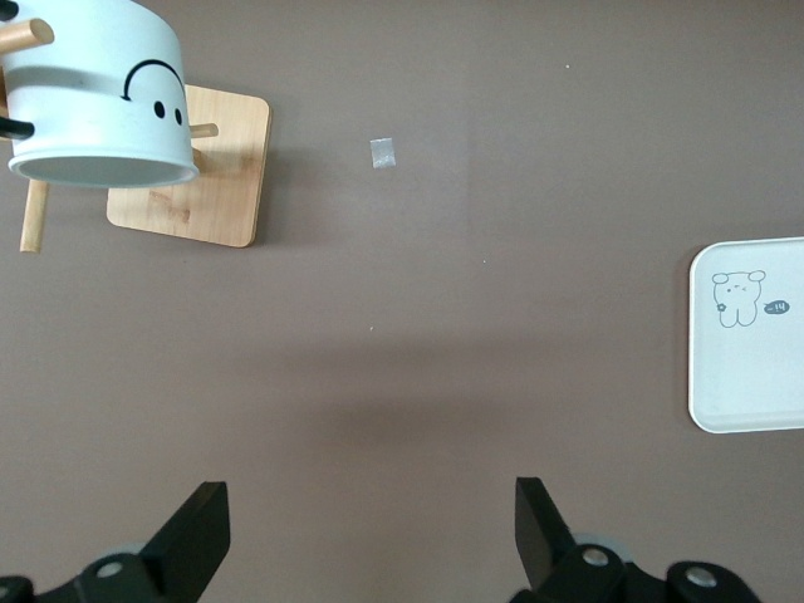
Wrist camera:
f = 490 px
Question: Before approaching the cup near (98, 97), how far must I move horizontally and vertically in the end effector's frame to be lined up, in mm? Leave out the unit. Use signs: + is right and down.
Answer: (-146, -161)

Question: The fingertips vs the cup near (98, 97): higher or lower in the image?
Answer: lower

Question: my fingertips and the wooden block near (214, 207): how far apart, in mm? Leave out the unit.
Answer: 442

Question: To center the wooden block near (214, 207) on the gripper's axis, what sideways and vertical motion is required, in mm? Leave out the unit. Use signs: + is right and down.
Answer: (-197, -137)

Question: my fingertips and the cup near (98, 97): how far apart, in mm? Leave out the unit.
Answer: 237

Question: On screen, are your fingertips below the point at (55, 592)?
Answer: no

